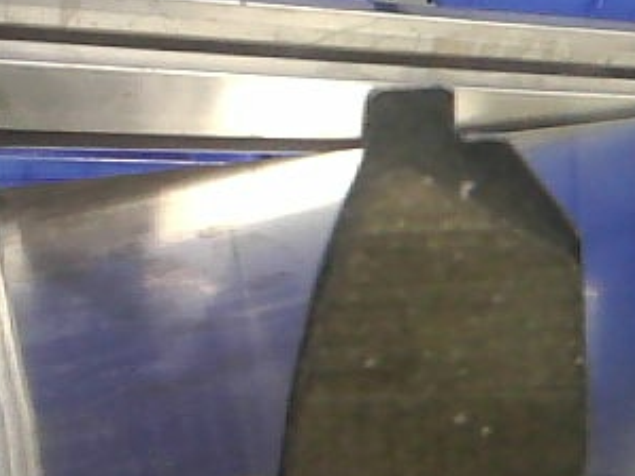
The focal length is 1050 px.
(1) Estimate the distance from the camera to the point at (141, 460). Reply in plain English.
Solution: In this image, the depth of the point at (141, 460) is roughly 428 mm.
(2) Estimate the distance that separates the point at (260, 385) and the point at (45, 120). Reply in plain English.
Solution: Straight-line distance, the point at (260, 385) to the point at (45, 120): 228 mm.
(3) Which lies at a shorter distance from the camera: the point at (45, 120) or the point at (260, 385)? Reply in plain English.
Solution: Between the point at (45, 120) and the point at (260, 385), the one closer to the camera is the point at (260, 385).
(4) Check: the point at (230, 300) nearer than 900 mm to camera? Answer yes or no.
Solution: yes
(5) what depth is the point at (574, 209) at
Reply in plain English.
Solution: The image puts the point at (574, 209) at a depth of 607 mm.
